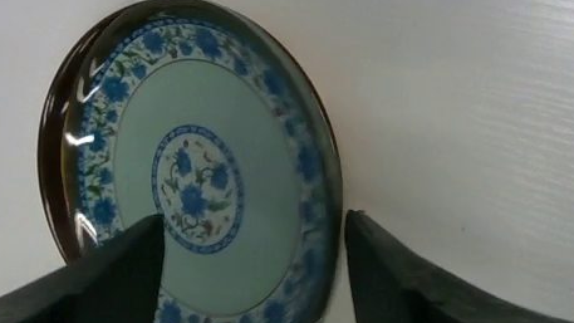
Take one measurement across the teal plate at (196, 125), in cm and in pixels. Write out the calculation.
Physical size: about 13.8 cm
Edges: (83, 49), (320, 317)
Size in the image = sqrt((320 - 83)^2 + (317 - 49)^2) = 358 px
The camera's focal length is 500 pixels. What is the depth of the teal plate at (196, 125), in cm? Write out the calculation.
Distance = focal length * physical size / size in the image = 500 * 13.8 / 358 = 19.3 cm
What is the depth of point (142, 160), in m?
0.20
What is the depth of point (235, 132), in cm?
17.9
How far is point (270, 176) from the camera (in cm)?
17.6
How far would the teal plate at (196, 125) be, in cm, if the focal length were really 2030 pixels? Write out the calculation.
Distance = focal length * physical size / size in the image = 2030 * 13.8 / 358 = 78.3 cm
